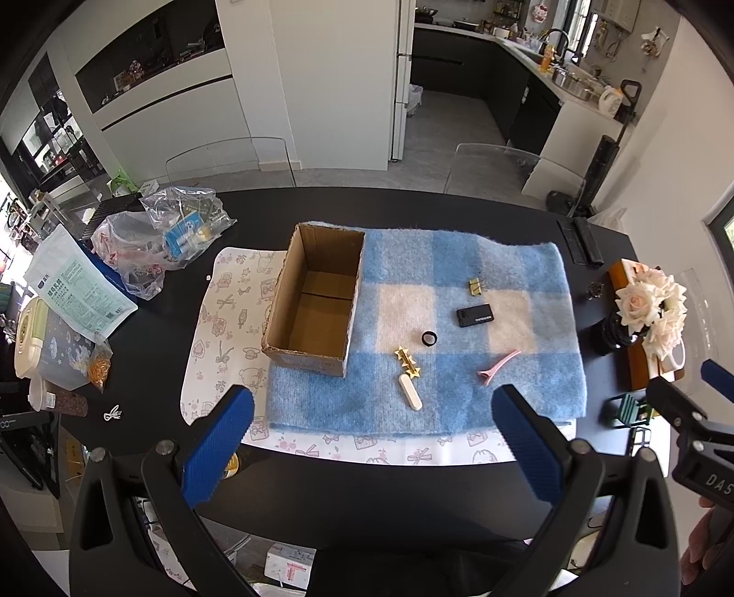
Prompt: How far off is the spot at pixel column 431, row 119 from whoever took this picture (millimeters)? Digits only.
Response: 1975

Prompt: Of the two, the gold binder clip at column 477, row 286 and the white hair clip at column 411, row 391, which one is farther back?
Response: gold binder clip

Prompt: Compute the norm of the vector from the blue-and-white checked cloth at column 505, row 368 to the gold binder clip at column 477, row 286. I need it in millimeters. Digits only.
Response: 154

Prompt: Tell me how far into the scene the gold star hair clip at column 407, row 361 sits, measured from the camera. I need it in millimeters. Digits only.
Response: 430

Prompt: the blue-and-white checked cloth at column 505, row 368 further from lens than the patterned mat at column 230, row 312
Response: no

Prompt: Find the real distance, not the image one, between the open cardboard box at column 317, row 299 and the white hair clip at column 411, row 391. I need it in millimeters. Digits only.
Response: 218

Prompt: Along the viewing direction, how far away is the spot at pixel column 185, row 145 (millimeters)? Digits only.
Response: 1409

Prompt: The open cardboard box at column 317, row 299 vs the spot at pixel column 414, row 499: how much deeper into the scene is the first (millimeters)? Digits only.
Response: 109

